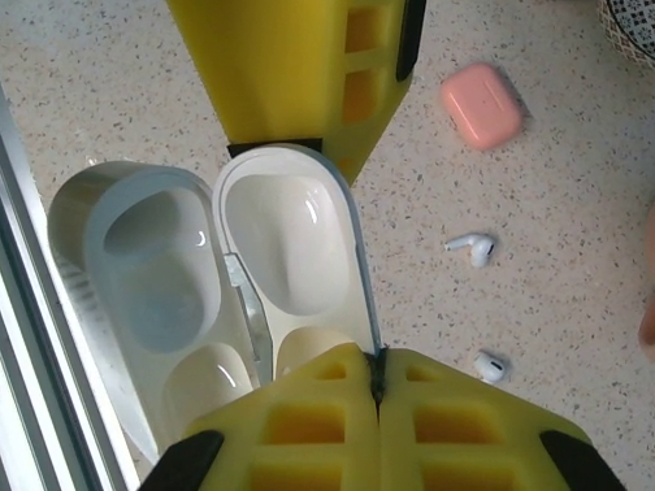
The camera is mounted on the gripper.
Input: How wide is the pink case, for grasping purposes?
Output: About 1.7 in
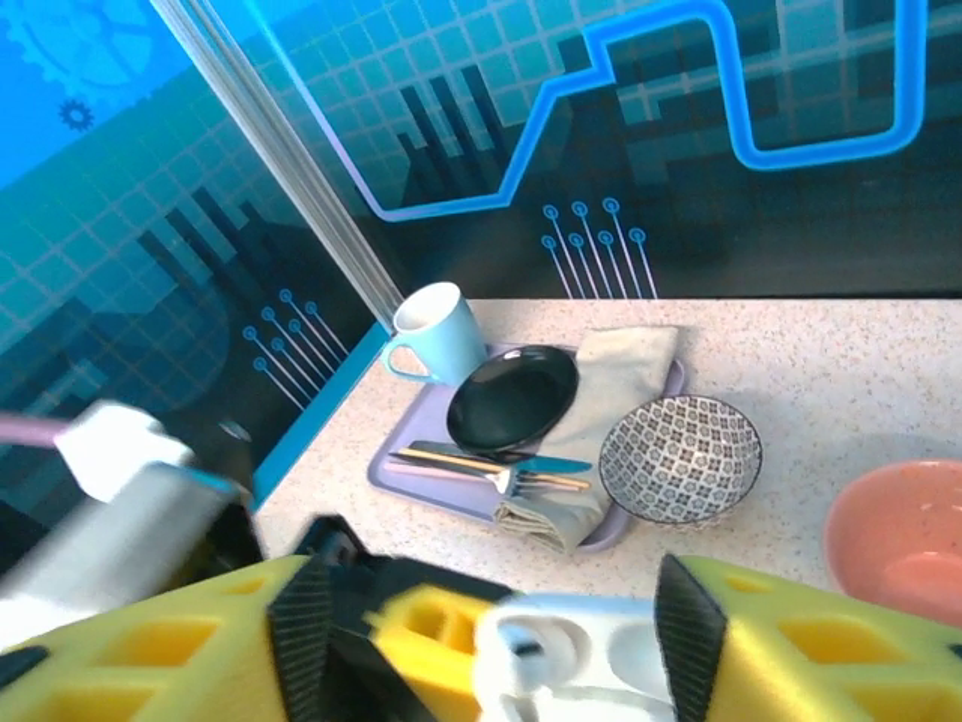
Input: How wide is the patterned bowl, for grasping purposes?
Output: About 4.6 in
